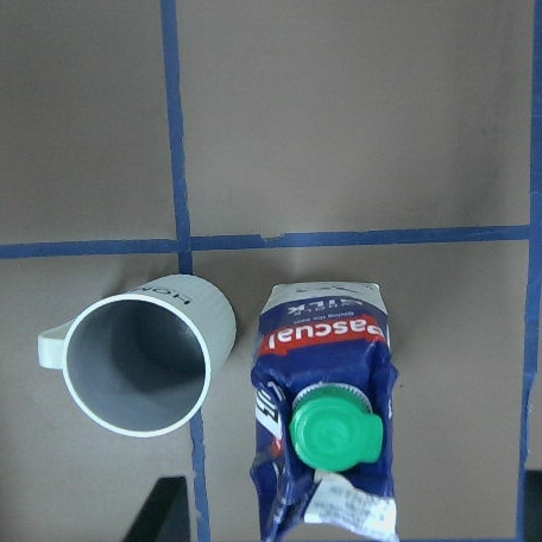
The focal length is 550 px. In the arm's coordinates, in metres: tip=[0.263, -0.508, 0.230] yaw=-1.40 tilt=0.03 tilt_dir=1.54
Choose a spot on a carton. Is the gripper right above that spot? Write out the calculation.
Carton: pixel (325, 415)
Spot straight below the gripper: (345, 403)
Error right in the picture ≈ -0.009 m
Error up in the picture ≈ -0.005 m
Picture right, in the arm's axes = (cos(yaw), sin(yaw)) = (cos(-1.40), sin(-1.40)) = (0.170, -0.985)
Picture up, in the arm's axes = (-sin(yaw), cos(yaw)) = (0.985, 0.170)
Move = error right × picture right + error up × picture up = -0.009 × (0.170, -0.985) + (-0.005) × (0.985, 0.170) = (-0.006, 0.008) m
New position = tip + move = (0.263, -0.508) + (-0.006, 0.008) = (0.257, -0.500) m
Length of the move = √((-0.006)² + 0.008²) = 0.010 m
Lined up (within 0.02 m)? 0.010 < 0.02, so yes
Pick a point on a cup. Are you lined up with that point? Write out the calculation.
Cup: pixel (137, 363)
Spot straight below the gripper: (345, 403)
Error right in the picture ≈ -0.143 m
Error up in the picture ≈ -0.017 m (measured parallel to the ground, though from here the point appears above the landing spot)
Picture right, in the arm's axes = (cos(yaw), sin(yaw)) = (cos(-1.40), sin(-1.40)) = (0.170, -0.985)
Picture up, in the arm's axes = (-sin(yaw), cos(yaw)) = (0.985, 0.170)
Move = error right × picture right + error up × picture up = -0.143 × (0.170, -0.985) + (-0.017) × (0.985, 0.170) = (-0.041, 0.138) m
New position = tip + move = (0.263, -0.508) + (-0.041, 0.138) = (0.222, -0.370) m
Length of the move = √((-0.041)² + 0.138²) = 0.144 m
Lined up (within 0.02 m)? 0.144 ≥ 0.02, so no
